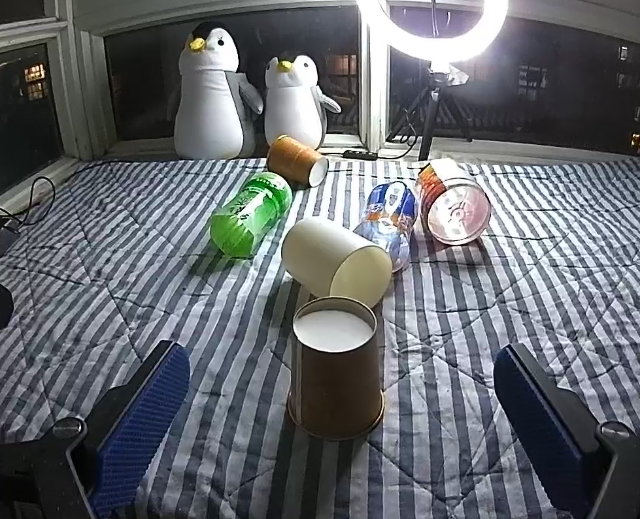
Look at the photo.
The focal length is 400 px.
(1) Where along the depth axis is the point at <597, 181>, counting from the camera? Answer in cm. A rough figure will do.
Solution: 61 cm
(2) how far away is the point at <342, 113> from the camera in this shot
Answer in cm. A rough figure will do.
Solution: 84 cm
(3) Depth to the point at <409, 429>, please. Answer in cm. A rough figure will do.
Solution: 27 cm
(4) What distance is the point at <393, 34> from the camera at? Answer in cm. A rough figure will do.
Solution: 63 cm
(5) Please report the distance between the lens and the point at <195, 361>. Answer in cm. A rough figure will do.
Solution: 33 cm
(6) Depth to the point at <414, 389>, please. Answer in cm. A rough figure will do.
Solution: 30 cm
(7) Find the distance between the point at <586, 2> and the camera. Answer in cm. A rough figure will do.
Solution: 56 cm
(8) Distance from the point at <586, 2> to the point at <597, 181>? Answer in cm. A rough figure will do.
Solution: 38 cm
